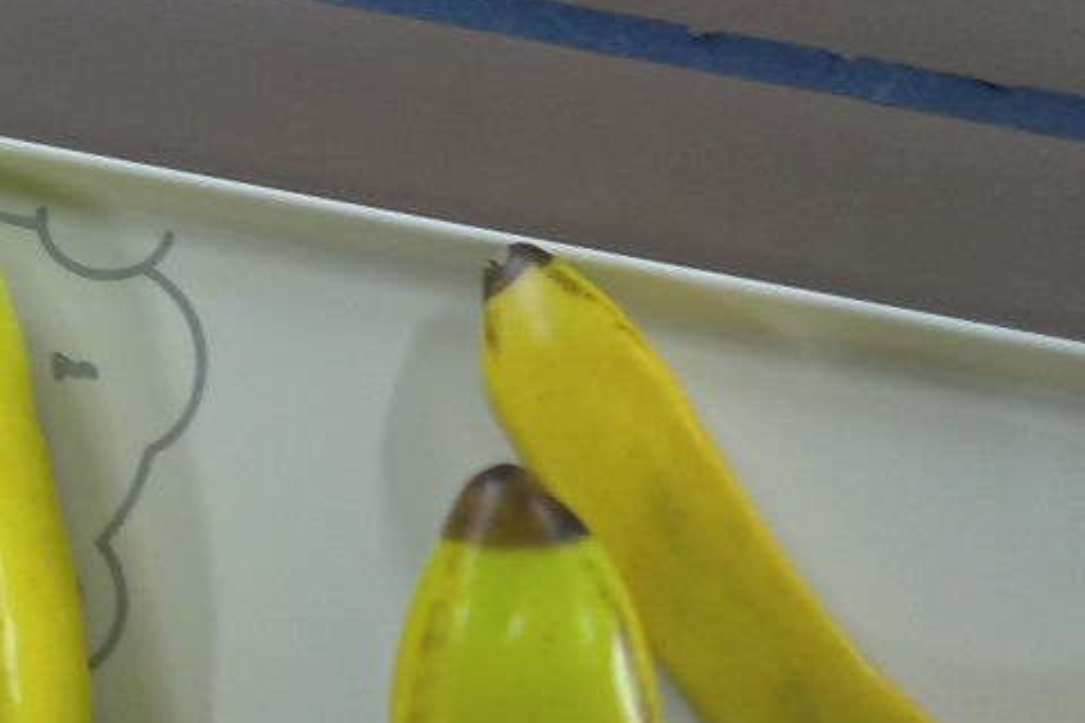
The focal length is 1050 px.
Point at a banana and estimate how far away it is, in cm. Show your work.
Position in the image: (527, 701)
Edge pixels: (401, 642), (643, 642)
Size in pixels = 643 - 401 = 242 px
Actual size ~ 3.1 cm
Depth = focal length * actual size / size in pixels = 1050 * 3.1 / 242 = 13.5 cm
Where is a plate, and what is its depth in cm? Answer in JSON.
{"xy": [256, 358], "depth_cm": 22.4}
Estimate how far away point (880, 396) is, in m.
0.214
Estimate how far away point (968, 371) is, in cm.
21.3
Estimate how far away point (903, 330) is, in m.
0.212
